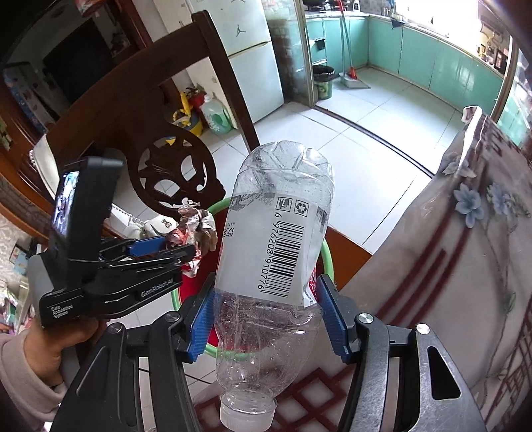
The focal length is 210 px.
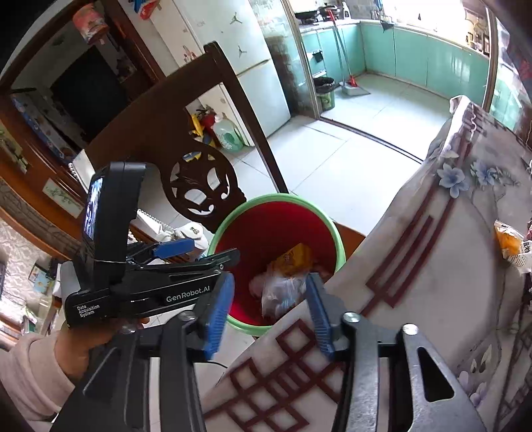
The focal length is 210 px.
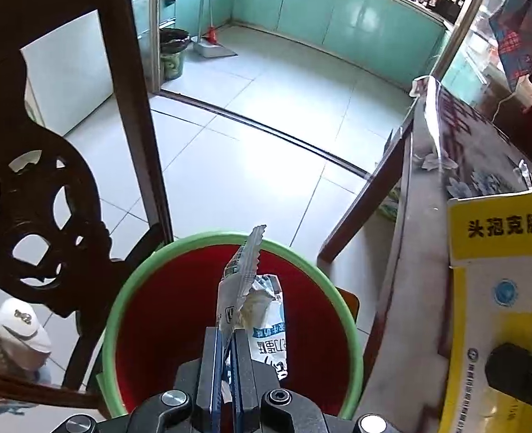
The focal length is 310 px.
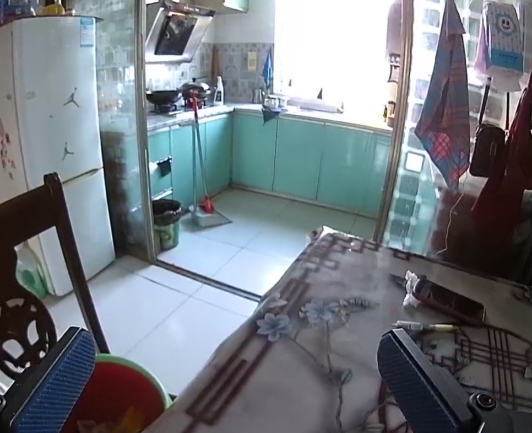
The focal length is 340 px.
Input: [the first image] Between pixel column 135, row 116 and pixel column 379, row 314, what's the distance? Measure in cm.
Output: approximately 41.8 centimetres
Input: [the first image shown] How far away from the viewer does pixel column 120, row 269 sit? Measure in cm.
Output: approximately 11.6 centimetres
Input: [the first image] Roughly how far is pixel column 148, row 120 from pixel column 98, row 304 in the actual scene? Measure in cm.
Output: approximately 30.6 centimetres
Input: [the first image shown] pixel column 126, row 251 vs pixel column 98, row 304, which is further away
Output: pixel column 126, row 251
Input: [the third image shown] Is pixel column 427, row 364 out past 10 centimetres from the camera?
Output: yes
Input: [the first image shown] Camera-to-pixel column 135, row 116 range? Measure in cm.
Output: approximately 25.2 centimetres
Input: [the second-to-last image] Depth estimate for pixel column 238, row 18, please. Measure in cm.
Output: approximately 234.2 centimetres
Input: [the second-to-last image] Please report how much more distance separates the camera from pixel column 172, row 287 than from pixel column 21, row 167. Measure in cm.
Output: approximately 10.2 centimetres
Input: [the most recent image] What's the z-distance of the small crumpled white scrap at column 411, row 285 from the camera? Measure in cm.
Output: approximately 64.2 centimetres
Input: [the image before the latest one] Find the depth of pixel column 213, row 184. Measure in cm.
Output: approximately 122.3 centimetres
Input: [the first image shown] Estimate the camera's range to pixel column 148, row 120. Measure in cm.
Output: approximately 27.2 centimetres
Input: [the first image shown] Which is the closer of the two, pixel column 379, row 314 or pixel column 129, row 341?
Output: pixel column 129, row 341
